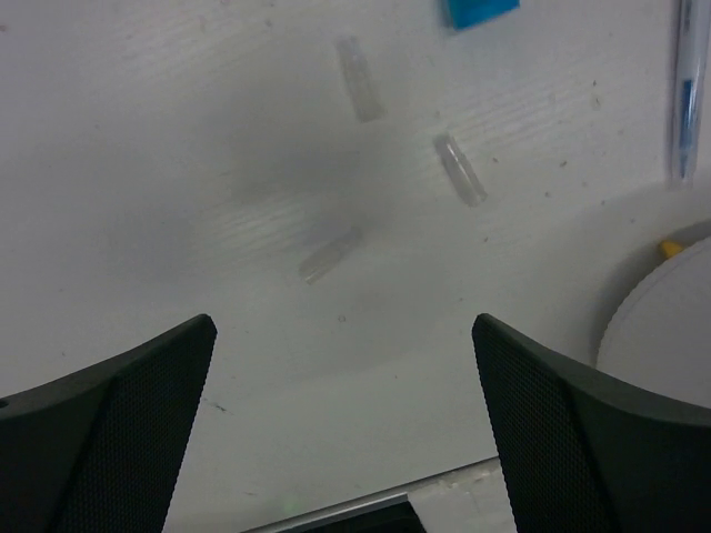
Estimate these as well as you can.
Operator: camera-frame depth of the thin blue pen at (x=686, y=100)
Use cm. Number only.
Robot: 19
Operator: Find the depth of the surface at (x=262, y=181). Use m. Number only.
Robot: 0.20
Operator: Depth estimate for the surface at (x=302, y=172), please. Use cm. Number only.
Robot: 20
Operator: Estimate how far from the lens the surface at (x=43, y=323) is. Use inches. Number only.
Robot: 9
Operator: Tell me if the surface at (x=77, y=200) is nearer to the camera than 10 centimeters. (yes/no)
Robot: no
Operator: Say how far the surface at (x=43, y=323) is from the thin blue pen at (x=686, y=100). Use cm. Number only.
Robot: 33
